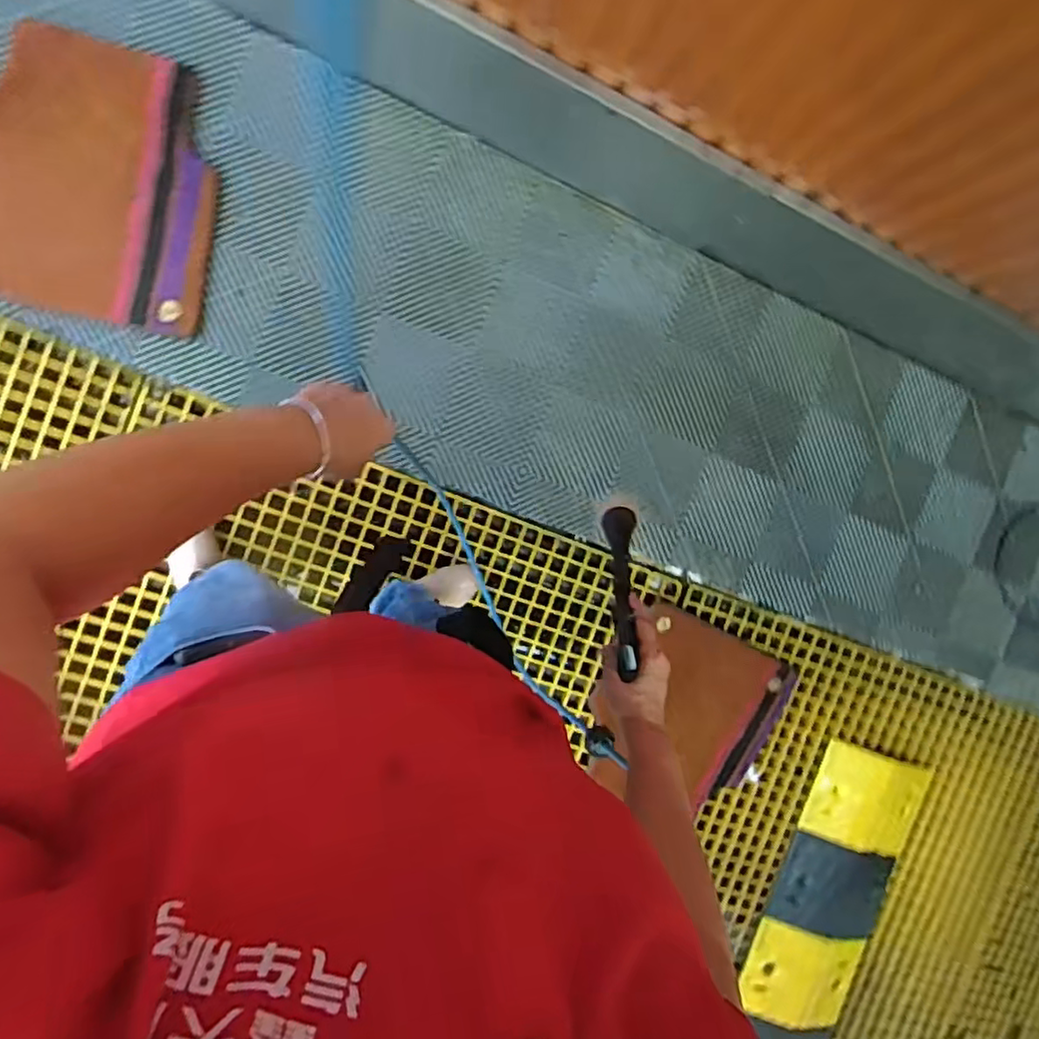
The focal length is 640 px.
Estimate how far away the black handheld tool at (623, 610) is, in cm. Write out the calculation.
Edges: (618, 506), (623, 682)
Real span across the line of sight ≈ 20.4 cm
Span in the image = sqrt((623 - 618)^2 + (682 - 506)^2) = 176 px
Distance from the camera = focal length * real span / span in the image = 640 * 20.4 / 176 = 74.2 cm
